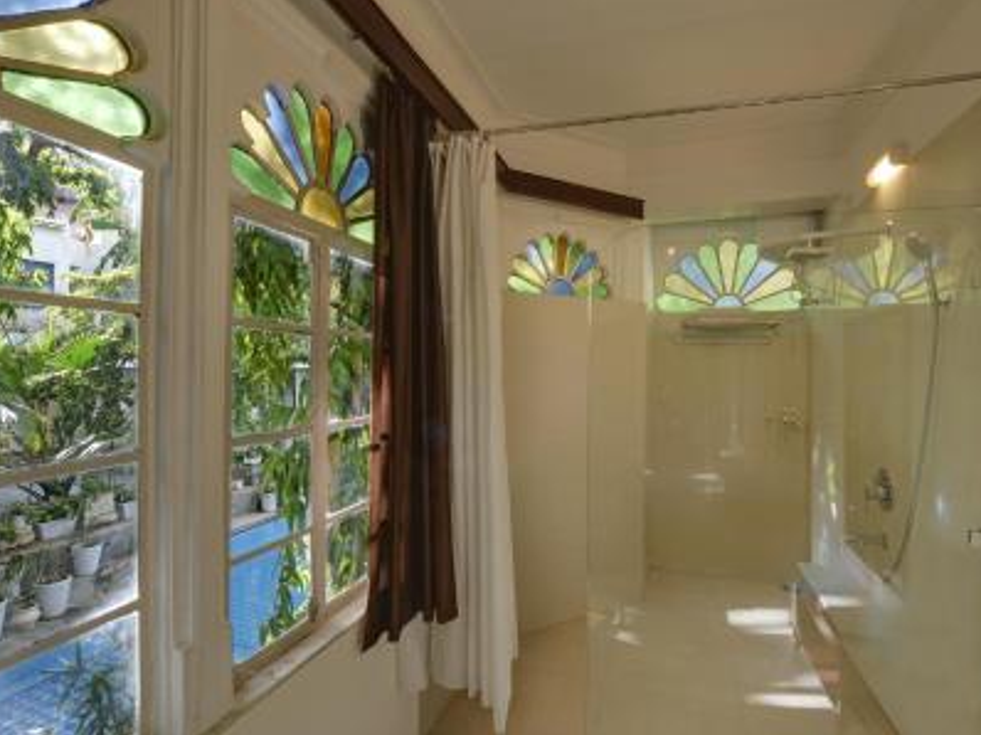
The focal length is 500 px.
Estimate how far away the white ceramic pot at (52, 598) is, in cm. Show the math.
Edges: (54, 581), (54, 618)
Physical span ≈ 6.2 cm
Apparent span = 618 - 581 = 37 px
Distance from the camera = focal length × physical span / apparent span = 500 × 6.2 / 37 = 83.8 cm
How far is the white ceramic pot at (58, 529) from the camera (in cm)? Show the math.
Edges: (37, 533), (76, 524)
Physical span ≈ 6.6 cm
Apparent span = √((76 - 37)² + (533 - 524)²) = 40 px
Distance from the camera = focal length × physical span / apparent span = 500 × 6.6 / 40 = 82.5 cm
